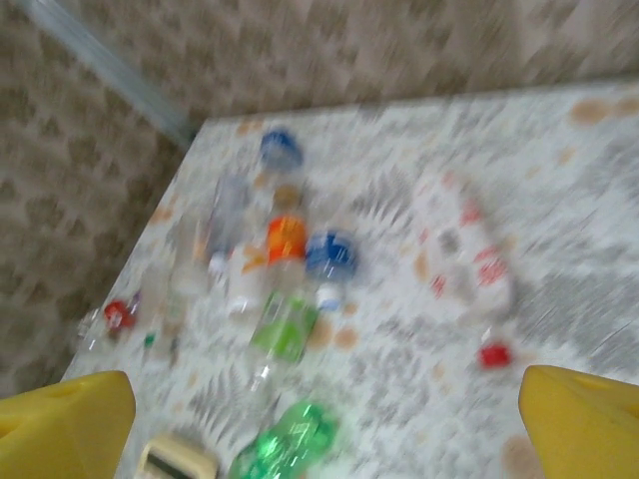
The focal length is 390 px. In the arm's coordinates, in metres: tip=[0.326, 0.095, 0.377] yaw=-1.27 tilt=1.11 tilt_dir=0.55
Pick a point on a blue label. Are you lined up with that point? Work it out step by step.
Blue label: at (329, 248)
Where the gripper would land if lowered vertically: (499, 475)
Gap right in the image ≈ -0.132 m
Gap up in the image ≈ 0.248 m
Image right, in the arm's axes = (cos(yaw), sin(yaw)) = (cos(-1.27), sin(-1.27)) = (0.296, -0.955)
Image up, in the arm's axes = (-sin(yaw), cos(yaw)) = (0.955, 0.296)
Move = gap right × image right + gap up × image up = -0.132 × (0.296, -0.955) + 0.248 × (0.955, 0.296) = (0.198, 0.199) m
Target = tip + move = (0.326, 0.095) + (0.198, 0.199) = (0.524, 0.294) m
Length of the move = √(0.198² + 0.199²) = 0.281 m
Lined up (within 0.02 m)? 0.281 ≥ 0.02, so no
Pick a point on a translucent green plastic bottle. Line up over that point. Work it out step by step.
Translucent green plastic bottle: at (285, 449)
Where the gripper would land if lowered vertically: (499, 475)
Gap right in the image ≈ -0.197 m
Gap up in the image ≈ 0.029 m
Image right, in the arm's axes = (cos(yaw), sin(yaw)) = (cos(-1.27), sin(-1.27)) = (0.296, -0.955)
Image up, in the arm's axes = (-sin(yaw), cos(yaw)) = (0.955, 0.296)
Move = gap right × image right + gap up × image up = -0.197 × (0.296, -0.955) + 0.029 × (0.955, 0.296) = (-0.031, 0.197) m
Target = tip + move = (0.326, 0.095) + (-0.031, 0.197) = (0.295, 0.292) m
Length of the move = √((-0.031)² + 0.197²) = 0.199 m
Lined up already (within 0.02 m)? 0.199 ≥ 0.02, so no
